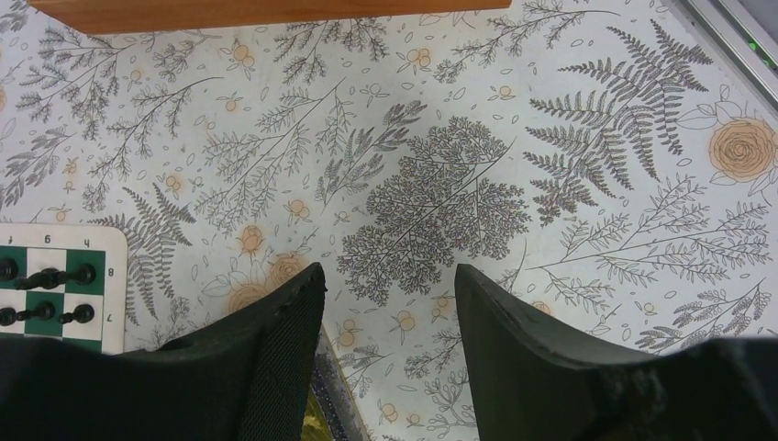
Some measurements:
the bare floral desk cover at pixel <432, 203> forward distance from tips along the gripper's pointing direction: 11.7 centimetres
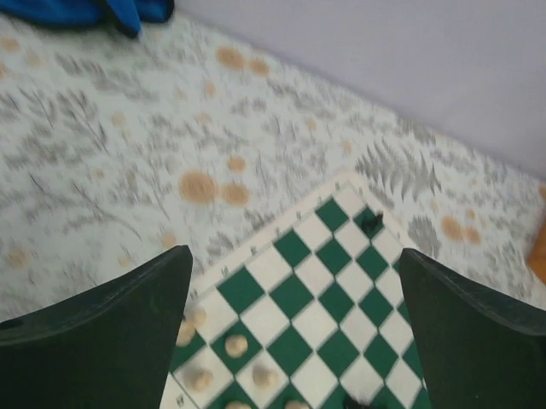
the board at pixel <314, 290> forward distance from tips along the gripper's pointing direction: 10.2 centimetres
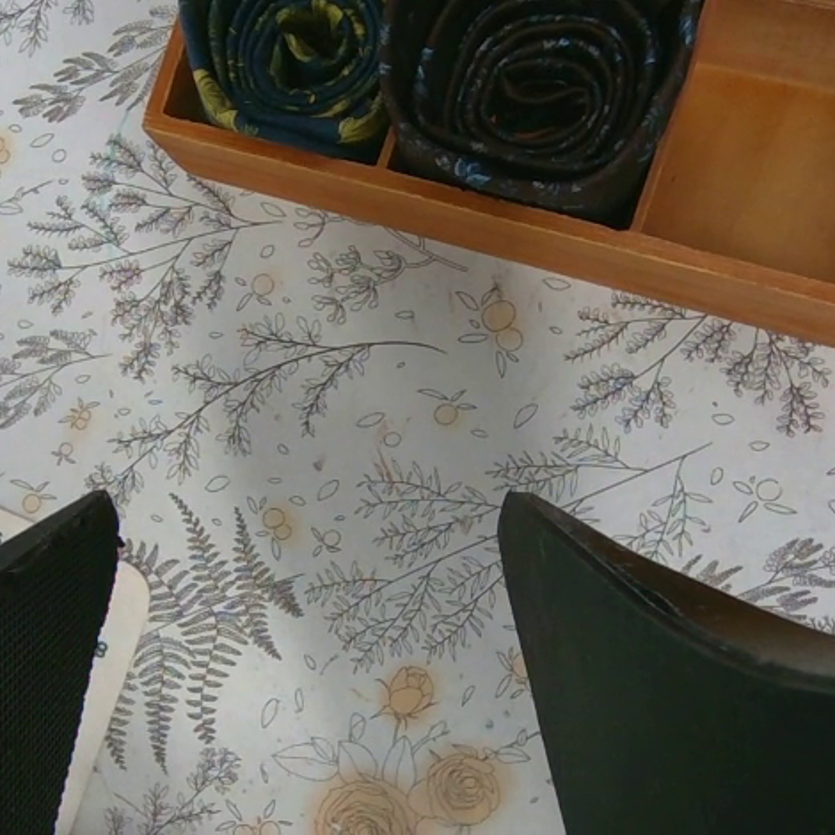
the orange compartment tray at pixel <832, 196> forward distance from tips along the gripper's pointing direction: 15.0 centimetres
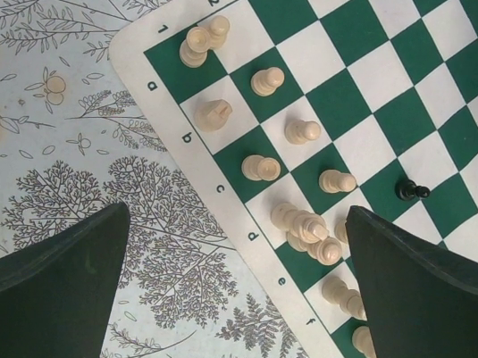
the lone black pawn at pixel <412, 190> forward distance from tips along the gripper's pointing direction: 7.9 centimetres
